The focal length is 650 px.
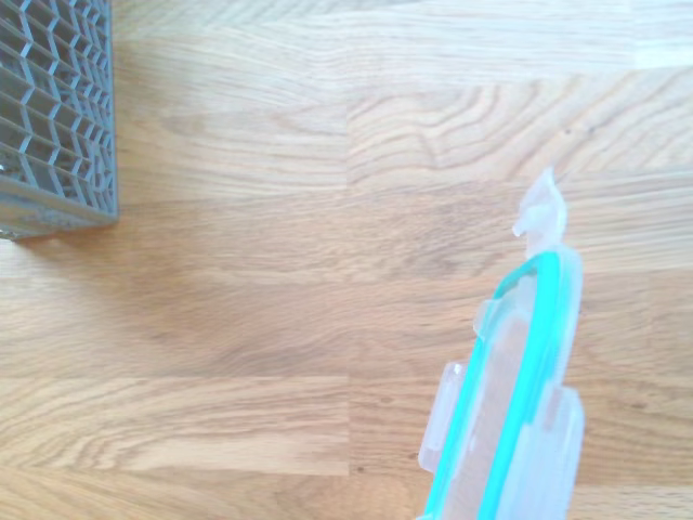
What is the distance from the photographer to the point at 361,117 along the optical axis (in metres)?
0.361

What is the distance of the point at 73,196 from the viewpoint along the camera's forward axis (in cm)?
34.7

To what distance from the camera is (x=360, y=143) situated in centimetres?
35.9

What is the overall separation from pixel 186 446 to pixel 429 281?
0.162m

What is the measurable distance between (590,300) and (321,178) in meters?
0.156

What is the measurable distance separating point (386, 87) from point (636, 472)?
0.233 metres

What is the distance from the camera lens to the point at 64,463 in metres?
0.375

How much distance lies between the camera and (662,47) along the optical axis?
0.329 metres

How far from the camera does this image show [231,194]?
0.373m

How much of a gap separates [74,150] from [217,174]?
76 millimetres

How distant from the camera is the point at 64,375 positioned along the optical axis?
382 mm

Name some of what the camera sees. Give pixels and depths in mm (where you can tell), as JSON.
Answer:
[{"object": "lid", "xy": [510, 424]}, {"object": "grey cutlery basket", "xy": [48, 107], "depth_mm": 334}]

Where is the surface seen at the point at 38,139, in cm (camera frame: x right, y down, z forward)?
(-15.7, -6.2, 32.3)

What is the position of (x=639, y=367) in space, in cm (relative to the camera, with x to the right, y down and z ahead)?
(13.6, 4.9, 31.4)

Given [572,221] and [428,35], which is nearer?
[572,221]

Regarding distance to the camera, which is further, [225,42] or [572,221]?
[225,42]

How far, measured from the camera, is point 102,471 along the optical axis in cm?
36.9
